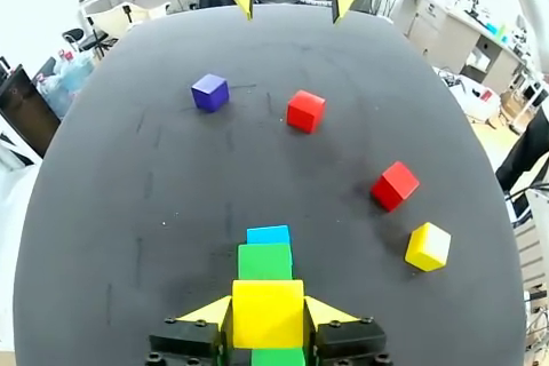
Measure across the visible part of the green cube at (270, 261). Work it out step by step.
Actual size ≈ 3.0 cm
Opposite edges: (238, 261), (291, 261)
Apparent size = 291 − 238 = 53 px
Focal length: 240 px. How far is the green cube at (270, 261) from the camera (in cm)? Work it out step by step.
Depth = focal length × actual size ÷ apparent size = 240 × 3.0 ÷ 53 = 13.6 cm
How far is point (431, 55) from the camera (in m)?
1.217
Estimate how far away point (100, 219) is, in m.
0.209
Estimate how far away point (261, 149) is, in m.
0.243
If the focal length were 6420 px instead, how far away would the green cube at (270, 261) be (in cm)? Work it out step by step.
Depth = focal length × actual size ÷ apparent size = 6420 × 3.0 ÷ 53 = 363.4 cm
